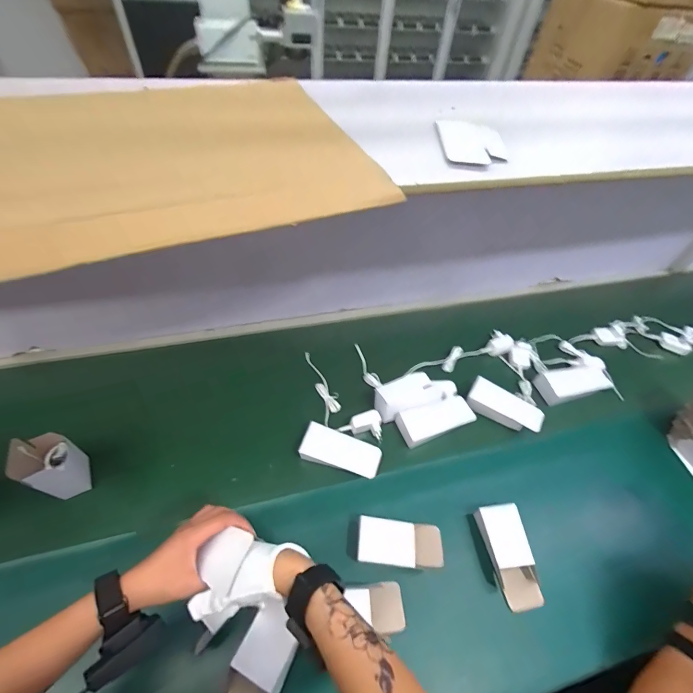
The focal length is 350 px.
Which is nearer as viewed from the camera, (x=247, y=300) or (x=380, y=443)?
(x=380, y=443)

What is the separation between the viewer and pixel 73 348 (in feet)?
2.655

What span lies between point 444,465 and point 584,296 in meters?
0.740

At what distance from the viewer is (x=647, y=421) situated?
78.0cm

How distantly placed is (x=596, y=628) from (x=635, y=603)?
8.1 centimetres

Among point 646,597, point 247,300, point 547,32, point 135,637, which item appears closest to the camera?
point 135,637

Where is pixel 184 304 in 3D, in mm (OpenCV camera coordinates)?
(-357, -93, 774)

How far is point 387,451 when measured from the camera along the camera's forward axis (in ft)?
2.305

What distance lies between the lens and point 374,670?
11.14 inches

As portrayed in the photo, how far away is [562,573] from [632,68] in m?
1.976

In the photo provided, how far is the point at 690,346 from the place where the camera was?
0.917 meters

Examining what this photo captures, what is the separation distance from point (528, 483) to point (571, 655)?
0.823 ft

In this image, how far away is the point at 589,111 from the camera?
70.7 centimetres

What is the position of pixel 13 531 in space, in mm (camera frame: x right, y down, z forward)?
(-565, 314, 599)

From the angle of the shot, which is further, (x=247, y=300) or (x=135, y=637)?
(x=247, y=300)

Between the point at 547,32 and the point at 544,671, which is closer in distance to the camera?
the point at 544,671

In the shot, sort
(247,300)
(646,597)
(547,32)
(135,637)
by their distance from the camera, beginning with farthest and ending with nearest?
1. (547,32)
2. (247,300)
3. (646,597)
4. (135,637)

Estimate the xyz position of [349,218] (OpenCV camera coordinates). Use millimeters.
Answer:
(5, -220, 604)

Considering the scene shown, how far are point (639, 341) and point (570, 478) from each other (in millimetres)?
491

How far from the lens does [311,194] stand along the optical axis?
486 millimetres

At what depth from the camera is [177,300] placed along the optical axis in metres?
0.759

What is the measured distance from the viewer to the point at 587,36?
4.999ft

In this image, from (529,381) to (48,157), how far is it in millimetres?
924
